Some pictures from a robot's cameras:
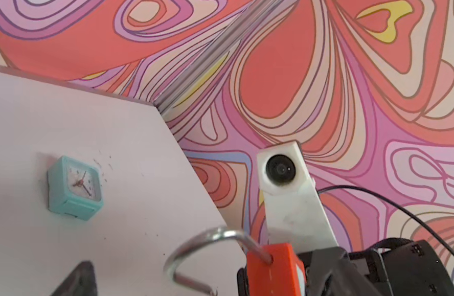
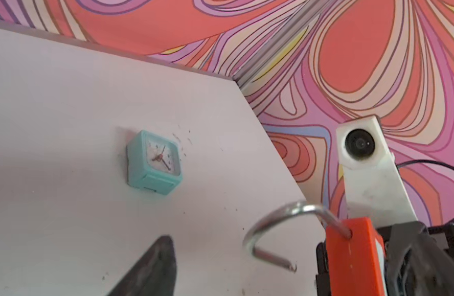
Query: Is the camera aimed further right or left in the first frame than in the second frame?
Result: right
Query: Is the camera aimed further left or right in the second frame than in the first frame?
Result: left
